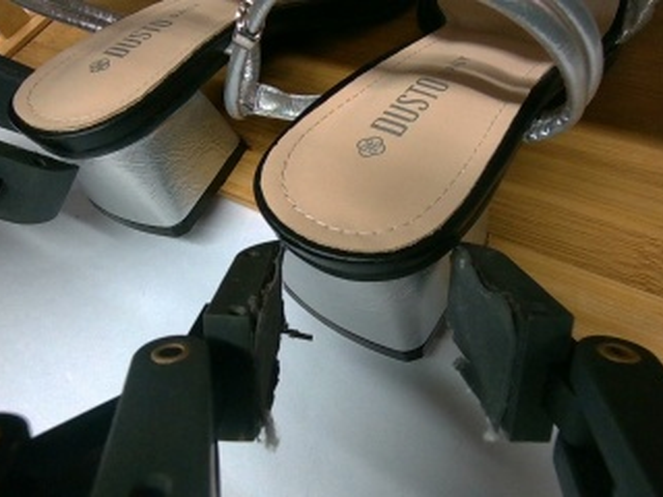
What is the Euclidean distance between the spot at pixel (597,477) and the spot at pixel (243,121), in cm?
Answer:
Approx. 18.1 cm
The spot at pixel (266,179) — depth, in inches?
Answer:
Approx. 4.3 in
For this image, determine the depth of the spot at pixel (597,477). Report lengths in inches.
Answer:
Approx. 2.5 in
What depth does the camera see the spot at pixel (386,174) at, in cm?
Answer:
Approx. 10.8 cm
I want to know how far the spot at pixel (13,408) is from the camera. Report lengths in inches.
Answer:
Approx. 6.3 in
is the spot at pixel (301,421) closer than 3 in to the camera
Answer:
No
